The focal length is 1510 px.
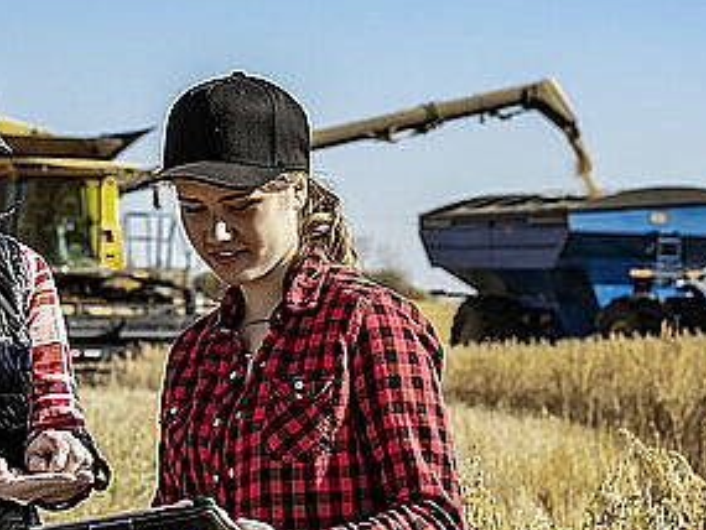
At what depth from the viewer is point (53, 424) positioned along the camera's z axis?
228 cm

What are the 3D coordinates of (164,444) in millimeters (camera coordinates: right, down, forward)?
(-290, 277, 2309)

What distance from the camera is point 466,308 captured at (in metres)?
22.7

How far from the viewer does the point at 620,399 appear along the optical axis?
11962 mm

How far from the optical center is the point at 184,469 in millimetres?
2257

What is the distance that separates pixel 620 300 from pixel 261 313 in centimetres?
1822

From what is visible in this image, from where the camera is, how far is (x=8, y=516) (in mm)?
2261

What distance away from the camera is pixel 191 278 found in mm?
20012

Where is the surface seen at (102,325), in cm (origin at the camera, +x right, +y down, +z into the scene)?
(-293, 71, 1753)

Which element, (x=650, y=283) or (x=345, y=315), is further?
(x=650, y=283)

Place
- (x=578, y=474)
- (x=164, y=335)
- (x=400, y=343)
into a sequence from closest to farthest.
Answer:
(x=400, y=343), (x=578, y=474), (x=164, y=335)

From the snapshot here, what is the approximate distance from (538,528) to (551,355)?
1055 centimetres

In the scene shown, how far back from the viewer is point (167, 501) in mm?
2298

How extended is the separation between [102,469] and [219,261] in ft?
1.30

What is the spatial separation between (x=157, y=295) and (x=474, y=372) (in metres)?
5.35

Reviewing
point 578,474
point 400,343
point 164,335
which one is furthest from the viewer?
point 164,335

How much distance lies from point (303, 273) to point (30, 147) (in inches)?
654

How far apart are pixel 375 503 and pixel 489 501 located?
9.53 feet

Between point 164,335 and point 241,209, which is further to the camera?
point 164,335

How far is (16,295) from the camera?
7.64ft

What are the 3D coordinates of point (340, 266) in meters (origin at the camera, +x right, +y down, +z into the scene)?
(-0.02, 0.00, 2.23)

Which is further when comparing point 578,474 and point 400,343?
point 578,474

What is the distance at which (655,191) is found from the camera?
819 inches
